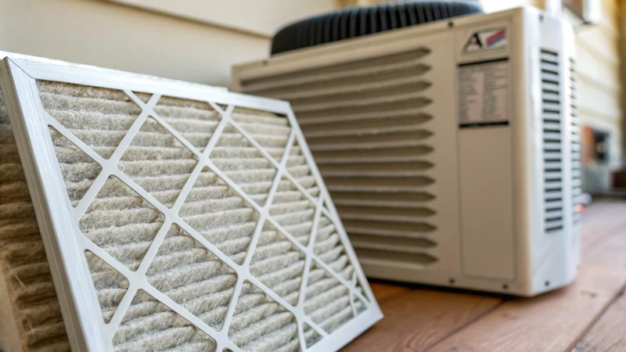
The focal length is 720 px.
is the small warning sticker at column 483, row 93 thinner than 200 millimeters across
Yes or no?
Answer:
Yes.
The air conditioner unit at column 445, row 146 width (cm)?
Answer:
70.4 centimeters.
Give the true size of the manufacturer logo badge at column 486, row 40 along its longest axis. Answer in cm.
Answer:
8.5 centimeters.
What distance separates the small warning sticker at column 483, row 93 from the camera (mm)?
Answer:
1405 millimeters.
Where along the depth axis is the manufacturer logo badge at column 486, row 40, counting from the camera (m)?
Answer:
1.395 meters.
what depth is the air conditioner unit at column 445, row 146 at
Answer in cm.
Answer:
145.4 centimeters.
